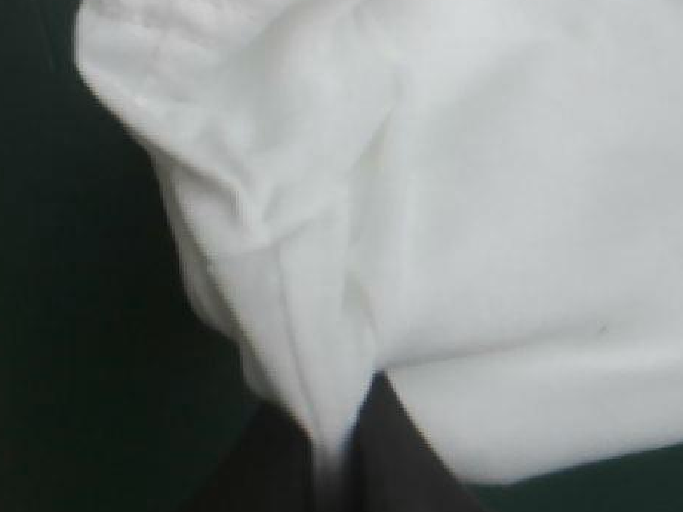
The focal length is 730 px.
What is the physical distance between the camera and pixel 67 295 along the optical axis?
194 millimetres

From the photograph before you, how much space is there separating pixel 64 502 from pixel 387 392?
0.439 feet

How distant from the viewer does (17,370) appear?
194 mm

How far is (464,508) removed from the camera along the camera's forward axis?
0.078 metres

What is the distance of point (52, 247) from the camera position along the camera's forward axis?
0.191 m

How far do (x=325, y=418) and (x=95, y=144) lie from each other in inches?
4.69

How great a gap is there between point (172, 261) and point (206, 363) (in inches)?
1.18

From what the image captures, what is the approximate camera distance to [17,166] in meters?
0.187

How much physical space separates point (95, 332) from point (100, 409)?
21mm

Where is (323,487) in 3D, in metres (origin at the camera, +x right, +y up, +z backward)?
(-0.002, -0.032, -0.101)

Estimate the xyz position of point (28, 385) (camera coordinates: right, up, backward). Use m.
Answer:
(-0.082, -0.034, -0.195)

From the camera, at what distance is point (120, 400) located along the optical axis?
200mm

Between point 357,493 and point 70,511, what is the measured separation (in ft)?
0.458

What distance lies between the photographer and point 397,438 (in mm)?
92

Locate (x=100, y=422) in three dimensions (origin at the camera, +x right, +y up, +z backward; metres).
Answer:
(-0.065, -0.045, -0.200)

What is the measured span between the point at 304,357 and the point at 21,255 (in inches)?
4.33

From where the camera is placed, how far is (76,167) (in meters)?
0.190

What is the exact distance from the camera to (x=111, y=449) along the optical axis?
0.661 feet
